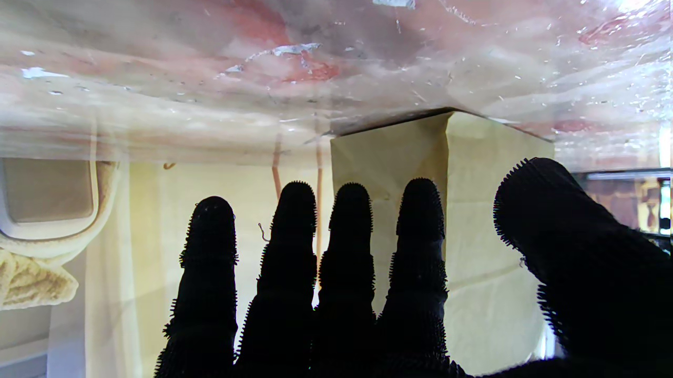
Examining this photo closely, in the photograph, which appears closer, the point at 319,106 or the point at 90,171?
the point at 319,106

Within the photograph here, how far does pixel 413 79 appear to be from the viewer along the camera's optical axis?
123 millimetres

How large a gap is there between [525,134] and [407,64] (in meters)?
0.180

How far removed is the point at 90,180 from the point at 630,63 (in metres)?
0.531

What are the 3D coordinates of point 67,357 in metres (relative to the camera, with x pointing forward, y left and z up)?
(0.339, 0.318, -0.200)

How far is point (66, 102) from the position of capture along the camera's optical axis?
0.461 ft

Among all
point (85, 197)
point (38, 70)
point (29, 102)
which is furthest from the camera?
point (85, 197)

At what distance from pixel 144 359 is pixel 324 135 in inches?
15.75

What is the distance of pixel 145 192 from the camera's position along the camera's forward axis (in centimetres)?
43.3

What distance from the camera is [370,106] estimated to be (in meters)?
0.161

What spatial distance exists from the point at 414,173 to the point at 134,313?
1.415 feet

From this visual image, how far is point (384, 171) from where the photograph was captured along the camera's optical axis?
0.205 meters

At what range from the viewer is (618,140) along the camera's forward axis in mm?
284

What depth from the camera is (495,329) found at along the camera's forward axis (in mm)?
208

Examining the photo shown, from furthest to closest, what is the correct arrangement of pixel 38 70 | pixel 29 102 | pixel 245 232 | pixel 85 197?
1. pixel 245 232
2. pixel 85 197
3. pixel 29 102
4. pixel 38 70

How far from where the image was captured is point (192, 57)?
0.324ft

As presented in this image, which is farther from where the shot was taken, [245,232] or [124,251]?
[245,232]

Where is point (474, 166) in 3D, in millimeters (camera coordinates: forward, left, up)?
(183, -91, 17)

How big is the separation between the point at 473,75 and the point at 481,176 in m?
0.088

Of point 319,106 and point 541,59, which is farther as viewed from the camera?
point 319,106

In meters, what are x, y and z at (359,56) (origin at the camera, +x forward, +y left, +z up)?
(0.101, -0.010, 0.048)

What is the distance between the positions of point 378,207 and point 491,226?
7.8cm

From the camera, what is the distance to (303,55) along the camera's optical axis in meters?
0.098
